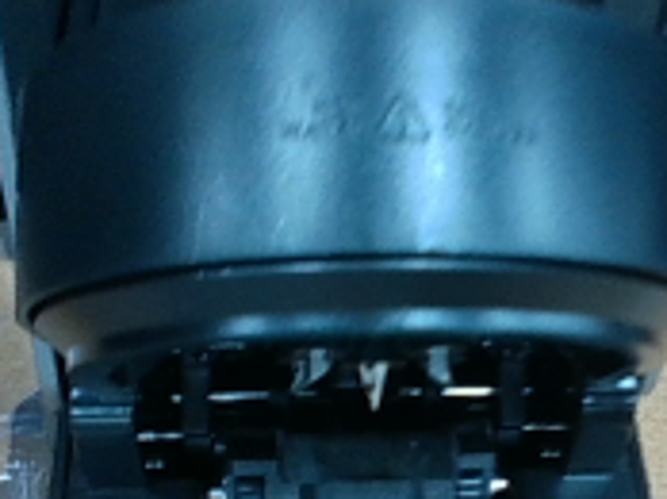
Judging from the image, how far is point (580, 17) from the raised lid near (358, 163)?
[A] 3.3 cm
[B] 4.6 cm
[A]

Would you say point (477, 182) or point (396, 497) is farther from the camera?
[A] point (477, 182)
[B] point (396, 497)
[B]

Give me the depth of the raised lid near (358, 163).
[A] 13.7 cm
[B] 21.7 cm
[A]

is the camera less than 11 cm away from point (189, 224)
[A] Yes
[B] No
[B]

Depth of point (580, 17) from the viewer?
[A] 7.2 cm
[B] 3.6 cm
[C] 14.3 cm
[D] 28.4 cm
[C]

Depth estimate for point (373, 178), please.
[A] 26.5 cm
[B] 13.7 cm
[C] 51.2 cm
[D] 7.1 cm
[B]

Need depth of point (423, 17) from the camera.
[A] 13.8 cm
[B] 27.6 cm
[A]

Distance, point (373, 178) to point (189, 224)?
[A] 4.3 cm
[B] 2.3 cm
[B]

